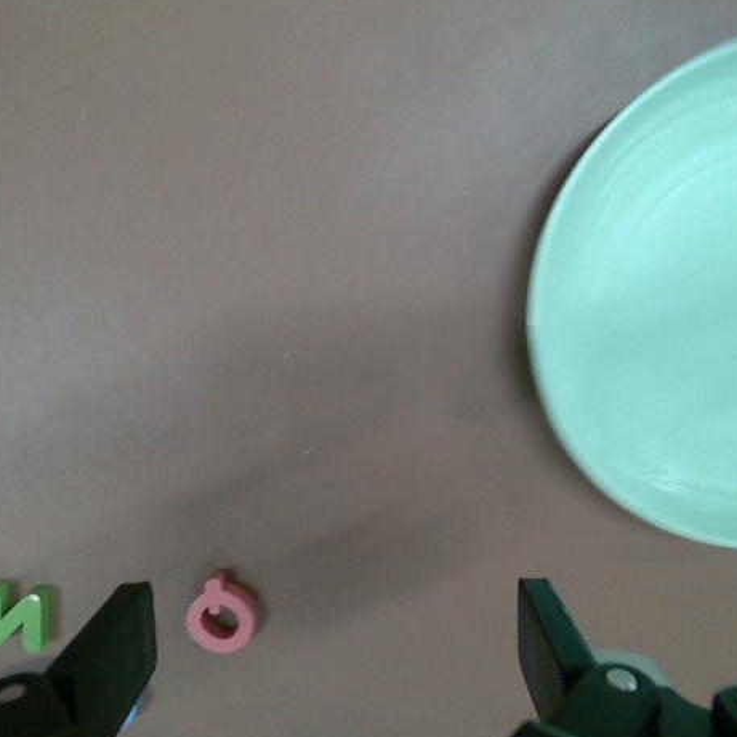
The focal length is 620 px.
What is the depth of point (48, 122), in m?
0.261
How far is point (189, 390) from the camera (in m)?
0.279
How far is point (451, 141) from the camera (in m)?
0.254
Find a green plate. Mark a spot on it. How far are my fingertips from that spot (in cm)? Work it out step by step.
Where the fingertips would meet: at (336, 592), depth ≈ 16.4 cm
Green plate: at (736, 284), depth ≈ 25.4 cm
Ahead = object depth − fingertip depth = 25.4 − 16.4 = 9.0 cm
Right of the fingertips ≈ 15.9 cm
Down from the fingertips ≈ -9.4 cm
Straight-line distance = √(ahead² + right² + down²) = √(9.0² + 15.9² + (-9.4)²) = 20.5 cm
